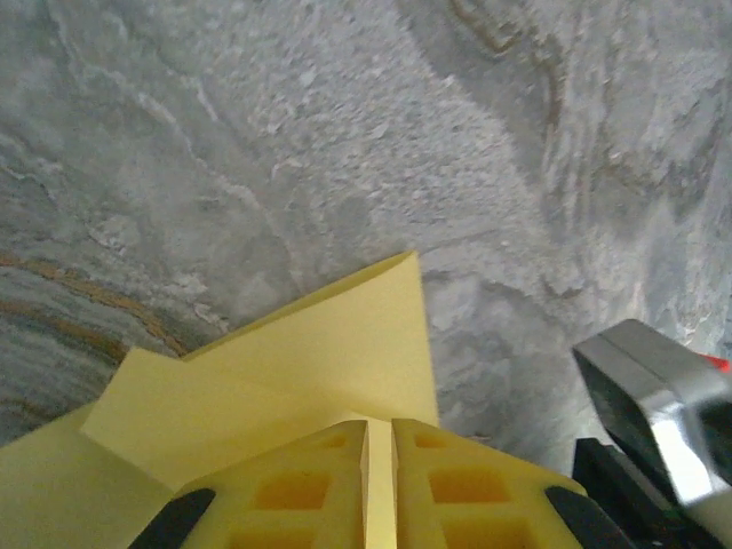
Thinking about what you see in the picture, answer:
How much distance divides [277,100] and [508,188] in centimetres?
8.9

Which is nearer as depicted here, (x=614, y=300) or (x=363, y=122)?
(x=363, y=122)

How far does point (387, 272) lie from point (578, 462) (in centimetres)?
13.6

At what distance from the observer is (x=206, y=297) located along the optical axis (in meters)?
0.087

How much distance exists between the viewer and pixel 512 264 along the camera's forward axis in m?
0.160

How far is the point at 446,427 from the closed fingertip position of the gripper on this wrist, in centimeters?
6.3

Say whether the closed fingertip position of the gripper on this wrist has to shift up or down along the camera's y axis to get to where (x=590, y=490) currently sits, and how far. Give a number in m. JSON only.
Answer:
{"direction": "down", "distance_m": 0.051}

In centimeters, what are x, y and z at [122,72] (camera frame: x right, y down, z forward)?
(-4.0, -3.3, 7.1)

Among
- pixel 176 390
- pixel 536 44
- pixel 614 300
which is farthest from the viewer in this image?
pixel 614 300

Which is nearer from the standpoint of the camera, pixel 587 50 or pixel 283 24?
pixel 283 24

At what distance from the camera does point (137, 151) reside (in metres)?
0.075

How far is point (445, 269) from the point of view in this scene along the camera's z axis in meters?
0.135

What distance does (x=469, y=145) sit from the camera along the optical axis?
133mm

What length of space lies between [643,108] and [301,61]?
200 millimetres

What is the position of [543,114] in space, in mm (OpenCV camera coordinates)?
(61, -57, 159)

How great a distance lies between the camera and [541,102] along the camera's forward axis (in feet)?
0.513

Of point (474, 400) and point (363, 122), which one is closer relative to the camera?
point (363, 122)

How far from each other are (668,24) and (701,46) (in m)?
0.063

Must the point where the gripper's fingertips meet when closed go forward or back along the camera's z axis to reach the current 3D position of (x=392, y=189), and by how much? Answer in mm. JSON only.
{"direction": "forward", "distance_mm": 22}

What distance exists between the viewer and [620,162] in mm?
212

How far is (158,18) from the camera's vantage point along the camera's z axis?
73mm

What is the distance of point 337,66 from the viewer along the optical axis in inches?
3.86

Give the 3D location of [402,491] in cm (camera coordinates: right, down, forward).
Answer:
(0.4, 3.0, 6.3)

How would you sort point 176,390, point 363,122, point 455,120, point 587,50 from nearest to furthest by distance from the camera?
point 176,390 → point 363,122 → point 455,120 → point 587,50

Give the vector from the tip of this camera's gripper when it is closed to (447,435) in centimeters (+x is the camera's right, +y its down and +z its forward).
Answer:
(1.2, -0.6, -1.3)

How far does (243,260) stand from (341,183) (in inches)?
1.16

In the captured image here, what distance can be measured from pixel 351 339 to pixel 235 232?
3.7cm
